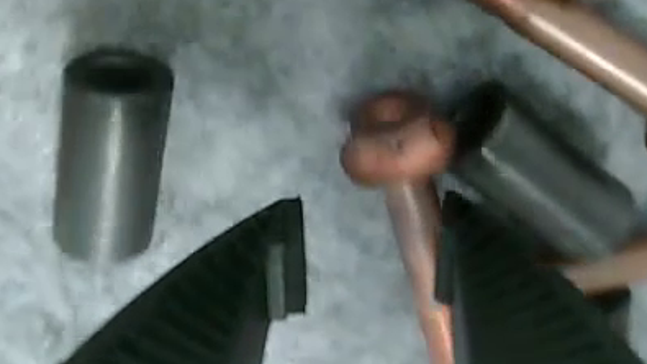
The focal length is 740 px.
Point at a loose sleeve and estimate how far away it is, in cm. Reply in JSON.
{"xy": [113, 151], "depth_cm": 12.2}
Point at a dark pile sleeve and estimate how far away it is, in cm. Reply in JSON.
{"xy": [538, 179], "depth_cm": 12.7}
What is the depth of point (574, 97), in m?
0.139
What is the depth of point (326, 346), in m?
0.164
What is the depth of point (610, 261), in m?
0.143
